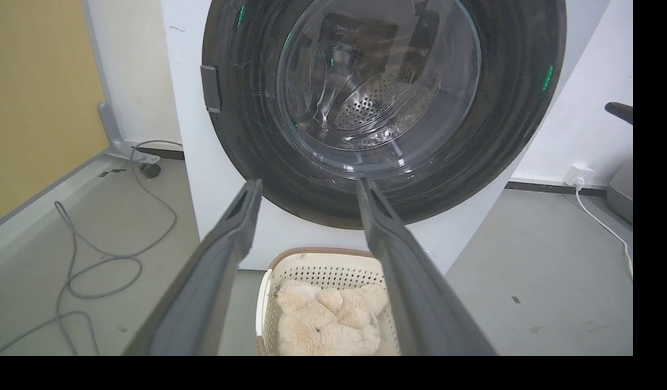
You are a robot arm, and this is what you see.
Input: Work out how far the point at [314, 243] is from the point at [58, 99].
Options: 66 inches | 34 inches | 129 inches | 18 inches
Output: 34 inches
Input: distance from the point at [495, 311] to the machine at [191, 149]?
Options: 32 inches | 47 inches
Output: 32 inches
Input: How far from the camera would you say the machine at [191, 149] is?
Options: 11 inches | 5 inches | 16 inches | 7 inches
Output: 16 inches
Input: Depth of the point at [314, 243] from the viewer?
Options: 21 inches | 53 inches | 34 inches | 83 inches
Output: 21 inches
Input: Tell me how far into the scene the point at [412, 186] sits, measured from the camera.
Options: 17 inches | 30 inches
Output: 17 inches
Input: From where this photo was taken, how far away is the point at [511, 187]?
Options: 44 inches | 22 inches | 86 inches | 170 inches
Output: 44 inches
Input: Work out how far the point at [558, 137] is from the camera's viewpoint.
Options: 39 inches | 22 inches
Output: 39 inches
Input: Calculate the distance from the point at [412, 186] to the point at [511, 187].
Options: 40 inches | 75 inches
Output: 40 inches
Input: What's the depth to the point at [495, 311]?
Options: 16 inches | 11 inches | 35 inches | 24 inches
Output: 24 inches
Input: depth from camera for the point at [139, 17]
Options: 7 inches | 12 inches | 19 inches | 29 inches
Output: 29 inches
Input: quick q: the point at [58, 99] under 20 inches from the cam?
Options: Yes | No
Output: No
